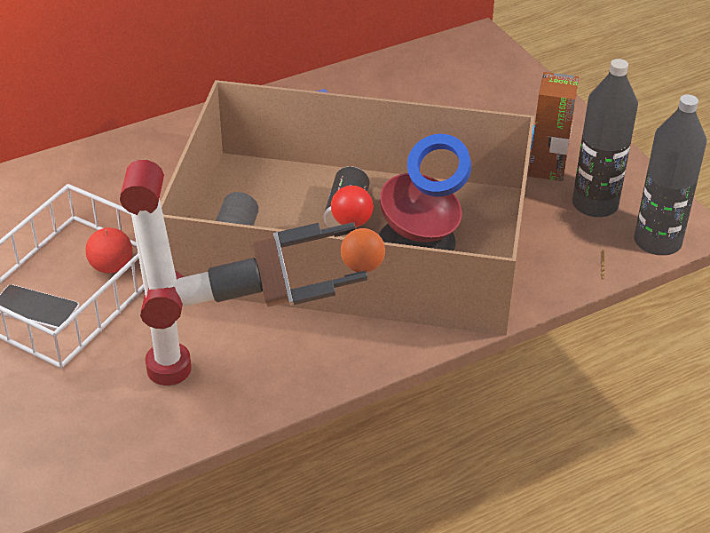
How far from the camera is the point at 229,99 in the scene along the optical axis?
248.2 centimetres

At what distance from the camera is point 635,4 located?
4.194 metres

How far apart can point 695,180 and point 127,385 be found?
102.7 cm

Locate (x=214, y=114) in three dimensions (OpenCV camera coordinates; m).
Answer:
(-0.265, -0.286, 2.466)

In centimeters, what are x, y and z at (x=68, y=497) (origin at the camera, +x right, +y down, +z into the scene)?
(-42.8, 34.5, 195.7)

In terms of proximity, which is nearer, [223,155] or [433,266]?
[433,266]

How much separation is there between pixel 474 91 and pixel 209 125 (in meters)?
0.606

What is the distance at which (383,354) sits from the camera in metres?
2.181

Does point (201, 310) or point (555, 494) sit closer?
point (201, 310)

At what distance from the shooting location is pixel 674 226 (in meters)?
2.322

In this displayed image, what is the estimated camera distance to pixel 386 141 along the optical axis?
97.73 inches

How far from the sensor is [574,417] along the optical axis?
2.913 meters

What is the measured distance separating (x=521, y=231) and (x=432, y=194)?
7.23 inches

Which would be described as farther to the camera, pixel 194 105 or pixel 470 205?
pixel 194 105

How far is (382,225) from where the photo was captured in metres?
2.418

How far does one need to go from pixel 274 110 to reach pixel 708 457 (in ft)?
3.974

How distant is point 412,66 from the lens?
2806 millimetres
